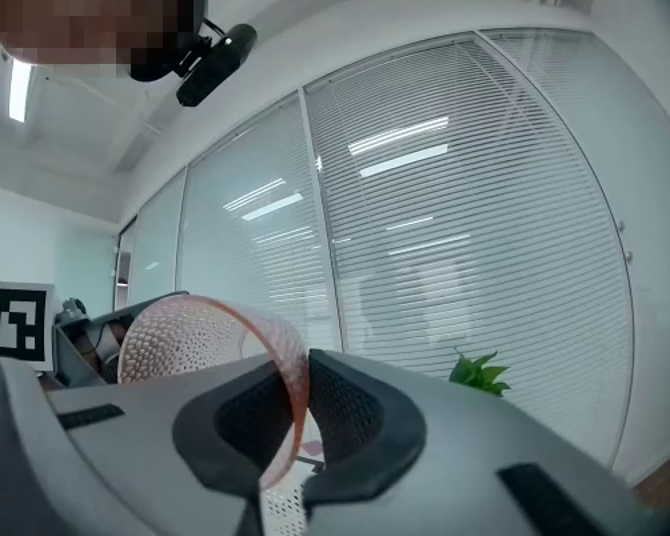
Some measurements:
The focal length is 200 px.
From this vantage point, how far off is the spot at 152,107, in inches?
About 51 inches from the camera.
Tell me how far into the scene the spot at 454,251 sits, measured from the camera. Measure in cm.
Roughly 60 centimetres.
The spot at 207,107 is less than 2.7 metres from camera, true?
yes
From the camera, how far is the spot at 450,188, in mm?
623 millimetres from the camera.
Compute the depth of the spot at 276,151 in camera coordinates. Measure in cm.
Maybe 93 centimetres.
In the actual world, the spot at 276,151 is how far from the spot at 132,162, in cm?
About 325 centimetres apart.
